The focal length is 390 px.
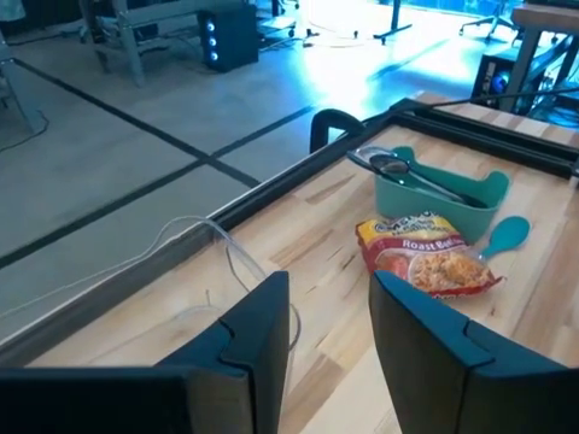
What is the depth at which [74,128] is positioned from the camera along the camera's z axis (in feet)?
9.270

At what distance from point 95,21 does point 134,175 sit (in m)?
2.182

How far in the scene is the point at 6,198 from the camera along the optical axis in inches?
85.34

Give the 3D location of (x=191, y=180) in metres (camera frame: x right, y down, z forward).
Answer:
(-0.557, -0.209, 2.237)

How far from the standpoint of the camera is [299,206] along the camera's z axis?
536 millimetres

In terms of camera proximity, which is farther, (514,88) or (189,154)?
(189,154)

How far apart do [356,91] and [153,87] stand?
5.747 ft

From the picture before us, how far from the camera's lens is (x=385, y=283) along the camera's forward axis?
9.4cm

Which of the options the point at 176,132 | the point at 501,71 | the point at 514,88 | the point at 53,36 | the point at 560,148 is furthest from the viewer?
the point at 53,36

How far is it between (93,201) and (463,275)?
6.943 ft

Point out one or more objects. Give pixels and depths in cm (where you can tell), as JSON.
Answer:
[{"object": "red packet", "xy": [430, 256], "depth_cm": 38.4}, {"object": "green holder", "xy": [440, 192]}]

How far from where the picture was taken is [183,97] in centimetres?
324.4

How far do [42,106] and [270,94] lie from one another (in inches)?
72.08

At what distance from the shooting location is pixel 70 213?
79.75 inches

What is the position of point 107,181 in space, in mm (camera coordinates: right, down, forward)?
(-1042, -204, 2263)

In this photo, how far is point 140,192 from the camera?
2.162 meters

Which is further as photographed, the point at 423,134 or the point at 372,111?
the point at 372,111

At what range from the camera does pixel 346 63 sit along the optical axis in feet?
12.561
